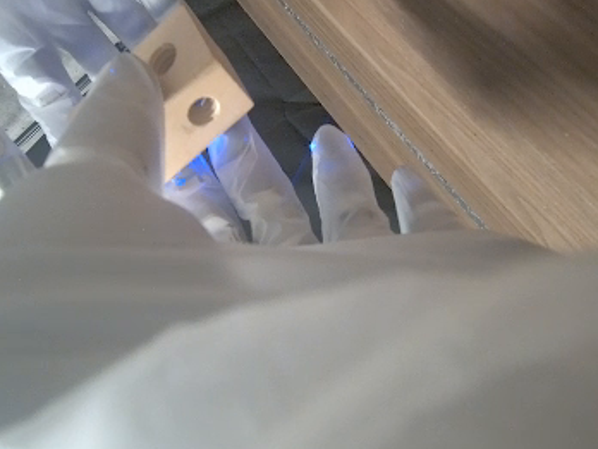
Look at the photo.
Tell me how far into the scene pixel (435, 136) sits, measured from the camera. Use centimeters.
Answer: Depth: 27.4 centimeters.
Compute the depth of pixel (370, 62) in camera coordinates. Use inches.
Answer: Roughly 11.5 inches.
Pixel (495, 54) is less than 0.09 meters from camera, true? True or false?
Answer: false
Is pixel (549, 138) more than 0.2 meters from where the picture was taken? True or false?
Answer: false
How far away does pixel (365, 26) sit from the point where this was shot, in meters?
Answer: About 0.253 meters.
